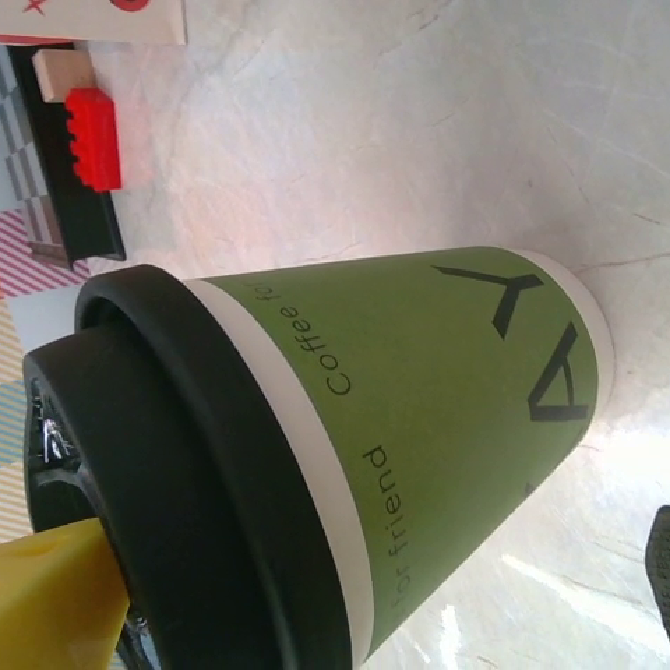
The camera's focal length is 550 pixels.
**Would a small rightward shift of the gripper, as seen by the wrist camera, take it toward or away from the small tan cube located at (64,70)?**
away from

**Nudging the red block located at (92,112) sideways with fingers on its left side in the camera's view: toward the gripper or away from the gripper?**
toward the gripper

